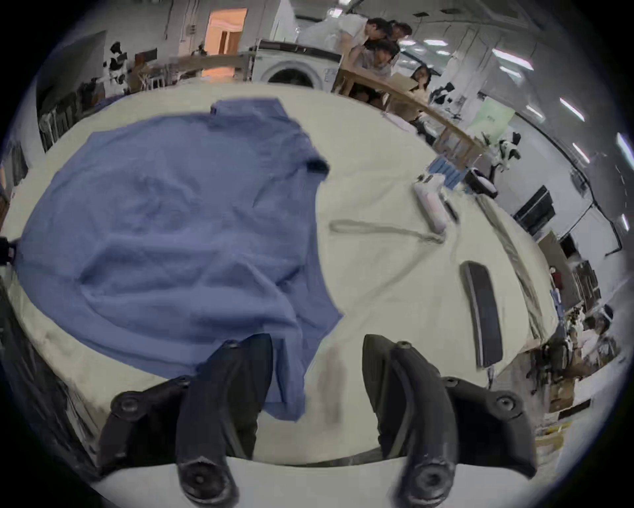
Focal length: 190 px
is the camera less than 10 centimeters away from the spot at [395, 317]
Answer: No.
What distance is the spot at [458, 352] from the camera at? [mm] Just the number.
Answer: 161
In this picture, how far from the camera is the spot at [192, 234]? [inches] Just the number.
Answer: 5.8
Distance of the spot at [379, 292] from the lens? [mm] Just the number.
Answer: 175
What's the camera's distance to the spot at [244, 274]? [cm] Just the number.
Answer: 13.0
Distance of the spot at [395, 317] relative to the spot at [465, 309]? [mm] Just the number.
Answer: 131
